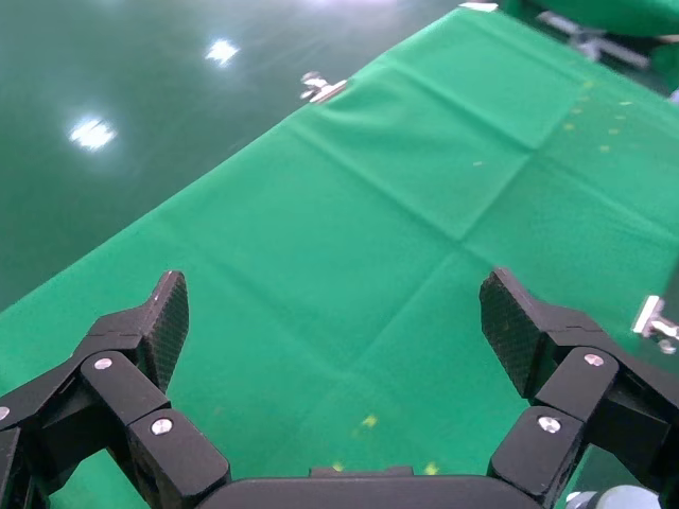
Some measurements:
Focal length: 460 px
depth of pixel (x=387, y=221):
67 cm
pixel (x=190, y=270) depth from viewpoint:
55 cm
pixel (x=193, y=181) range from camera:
62 cm
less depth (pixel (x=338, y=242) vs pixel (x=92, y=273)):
pixel (x=92, y=273)
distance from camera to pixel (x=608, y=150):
88 cm
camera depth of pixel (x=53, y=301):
49 cm
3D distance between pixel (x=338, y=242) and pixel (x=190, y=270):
20 cm
